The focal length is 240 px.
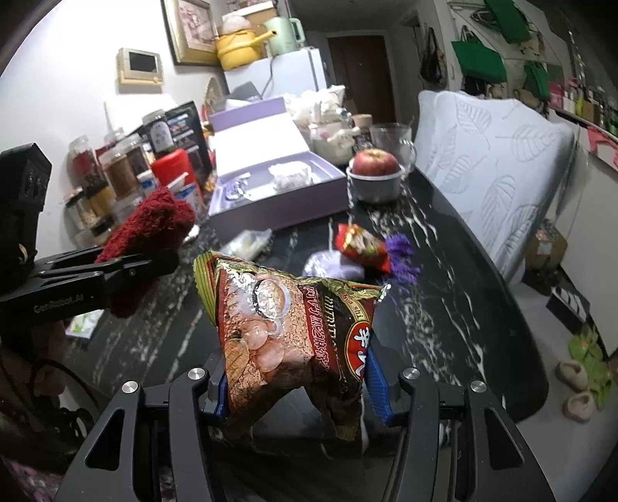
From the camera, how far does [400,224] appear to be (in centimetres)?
32.2

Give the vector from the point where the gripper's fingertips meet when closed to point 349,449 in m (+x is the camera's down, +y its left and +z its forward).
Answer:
(0.098, -0.032, 0.002)

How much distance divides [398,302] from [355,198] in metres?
0.239

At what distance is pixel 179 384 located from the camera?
6.7 cm

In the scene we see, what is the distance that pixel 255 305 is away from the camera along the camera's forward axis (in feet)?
0.276

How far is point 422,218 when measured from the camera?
1.070ft

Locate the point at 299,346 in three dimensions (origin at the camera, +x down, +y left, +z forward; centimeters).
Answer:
(2.8, 0.2, 7.8)

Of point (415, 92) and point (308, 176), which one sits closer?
point (308, 176)

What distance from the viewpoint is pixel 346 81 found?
114.69 inches

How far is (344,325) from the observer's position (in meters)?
0.091

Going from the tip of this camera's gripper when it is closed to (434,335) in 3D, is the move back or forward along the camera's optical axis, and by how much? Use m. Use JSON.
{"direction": "forward", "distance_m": 0.056}

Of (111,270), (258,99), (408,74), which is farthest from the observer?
(408,74)

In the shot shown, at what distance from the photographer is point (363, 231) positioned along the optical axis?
0.825ft

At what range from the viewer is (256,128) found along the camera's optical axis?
1.900 feet

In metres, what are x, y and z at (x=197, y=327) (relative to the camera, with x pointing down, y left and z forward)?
(0.073, 0.121, 0.246)

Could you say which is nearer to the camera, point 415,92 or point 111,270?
point 111,270

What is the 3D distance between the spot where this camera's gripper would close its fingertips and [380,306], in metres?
0.121

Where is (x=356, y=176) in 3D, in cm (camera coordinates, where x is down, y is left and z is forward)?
(-13.6, -8.2, 34.6)

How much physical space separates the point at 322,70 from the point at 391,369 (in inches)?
51.18

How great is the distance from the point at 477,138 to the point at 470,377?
513 millimetres

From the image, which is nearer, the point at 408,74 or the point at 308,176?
the point at 308,176

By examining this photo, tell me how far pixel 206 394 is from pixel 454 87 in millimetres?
2242

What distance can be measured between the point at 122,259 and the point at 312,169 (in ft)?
1.610

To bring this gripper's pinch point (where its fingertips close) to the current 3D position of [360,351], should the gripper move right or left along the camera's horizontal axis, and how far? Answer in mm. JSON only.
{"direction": "right", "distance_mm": 21}

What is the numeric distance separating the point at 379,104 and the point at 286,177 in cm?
377.6

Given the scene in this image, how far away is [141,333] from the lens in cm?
24.9

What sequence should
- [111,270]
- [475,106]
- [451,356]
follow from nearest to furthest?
[111,270] < [451,356] < [475,106]
